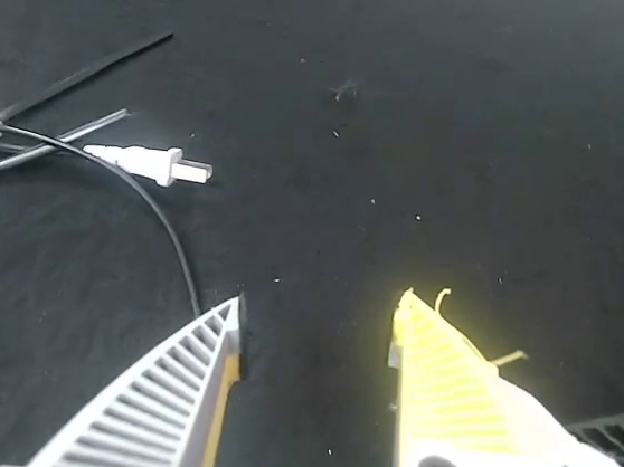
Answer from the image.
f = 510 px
- The point at column 114, row 436 nearer to the lens than the point at column 26, row 417?
- yep
- What distance separates the point at column 519, row 325 from the camera in centimeters?
- Depth: 22 cm.
- In this picture, how far from the camera is the point at column 570, row 173 in centimeters?
- It's roughly 28 cm from the lens.
- Quick one: depth of the point at column 361, row 232 in centimeters?
- Roughly 23 cm.
- Next: the point at column 244, row 206 or the point at column 476, row 26, which is closer to the camera?
- The point at column 244, row 206.
- How much distance lies between the point at column 114, row 436 and the point at column 244, row 206, point to point in centimeters?
- Roughly 16 cm in a straight line.
- How far is the point at column 26, row 417 away from the point at column 519, row 325 in centimeters?
- I get 19 cm.
- Distance from the point at column 570, row 173 to the point at column 476, row 26 in centimeters?
- Best guess: 12 cm.
